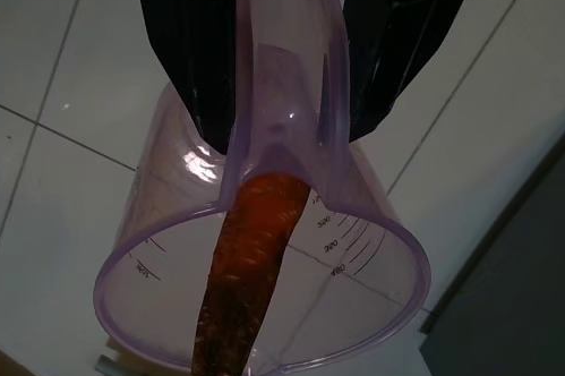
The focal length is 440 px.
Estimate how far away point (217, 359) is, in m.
0.105
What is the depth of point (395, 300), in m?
0.164
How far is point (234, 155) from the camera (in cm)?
8.7
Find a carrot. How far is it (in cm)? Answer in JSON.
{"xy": [240, 291], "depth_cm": 9.6}
